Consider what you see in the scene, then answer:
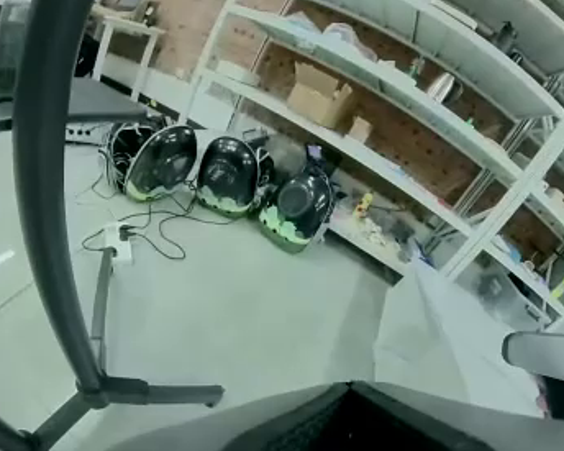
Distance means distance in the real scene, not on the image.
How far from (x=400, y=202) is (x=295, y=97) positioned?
45.48 inches

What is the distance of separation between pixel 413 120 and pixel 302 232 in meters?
1.26

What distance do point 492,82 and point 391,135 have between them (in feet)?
2.63

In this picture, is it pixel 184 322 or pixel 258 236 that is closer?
pixel 184 322

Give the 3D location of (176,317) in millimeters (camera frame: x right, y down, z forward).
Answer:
(-351, 283, 768)

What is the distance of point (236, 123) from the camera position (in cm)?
218.9

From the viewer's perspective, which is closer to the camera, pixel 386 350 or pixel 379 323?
pixel 386 350

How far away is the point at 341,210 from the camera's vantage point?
1.60 metres

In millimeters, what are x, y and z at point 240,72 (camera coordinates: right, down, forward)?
(-285, -934, 1479)

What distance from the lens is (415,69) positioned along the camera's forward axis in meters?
1.32

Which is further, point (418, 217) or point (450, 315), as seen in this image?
point (418, 217)

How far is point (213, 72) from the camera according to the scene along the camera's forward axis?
1477mm

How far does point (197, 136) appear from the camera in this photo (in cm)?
173.2

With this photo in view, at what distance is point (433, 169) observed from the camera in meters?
1.68

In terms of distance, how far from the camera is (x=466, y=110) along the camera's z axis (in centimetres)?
146.2

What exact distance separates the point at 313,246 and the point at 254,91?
3.205 ft

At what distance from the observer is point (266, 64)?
1.97 m

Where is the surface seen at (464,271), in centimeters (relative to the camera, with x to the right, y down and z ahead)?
(154.6, 35.9, 171.7)

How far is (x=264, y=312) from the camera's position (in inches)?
36.24

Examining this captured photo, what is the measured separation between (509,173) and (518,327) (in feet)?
3.60

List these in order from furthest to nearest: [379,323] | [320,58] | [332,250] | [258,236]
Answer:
1. [320,58]
2. [332,250]
3. [258,236]
4. [379,323]

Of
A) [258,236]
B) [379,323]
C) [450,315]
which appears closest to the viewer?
[450,315]

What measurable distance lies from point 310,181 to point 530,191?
1.19 metres
